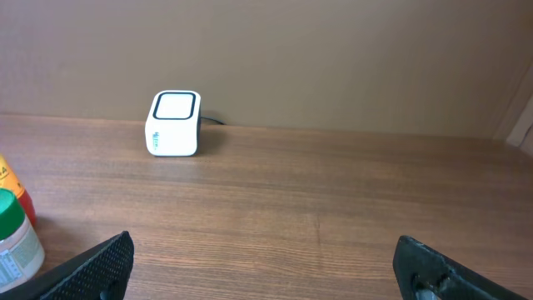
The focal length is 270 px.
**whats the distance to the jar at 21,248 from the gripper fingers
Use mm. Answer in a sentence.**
The gap between the jaw tips and the jar at 21,248 is about 263 millimetres.

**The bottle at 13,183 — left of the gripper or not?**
yes

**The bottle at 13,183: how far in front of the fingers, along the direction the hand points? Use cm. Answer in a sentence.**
Counting only the direction the gripper points, the bottle at 13,183 is ahead of the jaw tips by 17.7 centimetres.

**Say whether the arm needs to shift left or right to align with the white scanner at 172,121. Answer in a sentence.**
To line up with the white scanner at 172,121, the gripper must shift left.

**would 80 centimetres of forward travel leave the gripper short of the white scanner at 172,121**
no

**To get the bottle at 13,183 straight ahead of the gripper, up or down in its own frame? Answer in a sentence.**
In gripper coordinates, pointing straight at the bottle at 13,183 requires the gripper to move down.

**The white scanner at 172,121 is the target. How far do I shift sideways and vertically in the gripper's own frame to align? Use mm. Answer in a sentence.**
To center the white scanner at 172,121 on the tool axis, the gripper moves 165 millimetres to the left and 83 millimetres down.

